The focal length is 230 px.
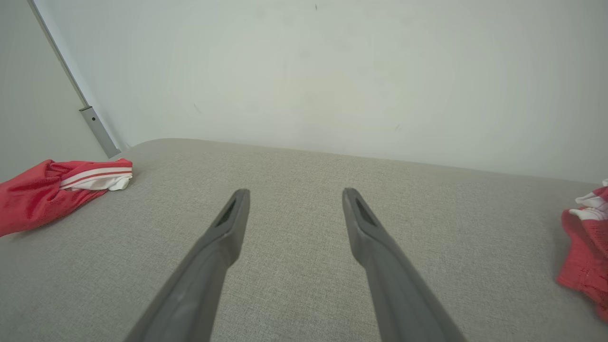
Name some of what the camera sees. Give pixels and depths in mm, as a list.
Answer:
- garment (52, 190): 334 mm

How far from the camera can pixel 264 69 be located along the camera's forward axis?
0.543m

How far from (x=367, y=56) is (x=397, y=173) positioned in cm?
24.7

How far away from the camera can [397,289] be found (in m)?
0.063

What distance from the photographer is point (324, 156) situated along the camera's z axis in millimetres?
415

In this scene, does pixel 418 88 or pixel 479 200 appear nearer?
pixel 479 200

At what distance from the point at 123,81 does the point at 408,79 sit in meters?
0.841

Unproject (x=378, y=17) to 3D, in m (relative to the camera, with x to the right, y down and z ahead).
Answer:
(0.136, -0.275, 0.413)

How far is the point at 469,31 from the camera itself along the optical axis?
37.8cm

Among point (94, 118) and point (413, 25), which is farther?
point (94, 118)

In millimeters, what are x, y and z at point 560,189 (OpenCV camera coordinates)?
(361, 28, 309)

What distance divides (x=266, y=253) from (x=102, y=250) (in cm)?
20.8

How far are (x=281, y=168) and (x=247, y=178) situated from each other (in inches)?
2.26

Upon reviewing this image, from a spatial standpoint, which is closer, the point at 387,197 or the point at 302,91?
the point at 387,197

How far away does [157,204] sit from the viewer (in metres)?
0.332

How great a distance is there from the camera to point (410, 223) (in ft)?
0.877

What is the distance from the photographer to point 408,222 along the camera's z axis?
0.270 m

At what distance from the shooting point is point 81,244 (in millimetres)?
287
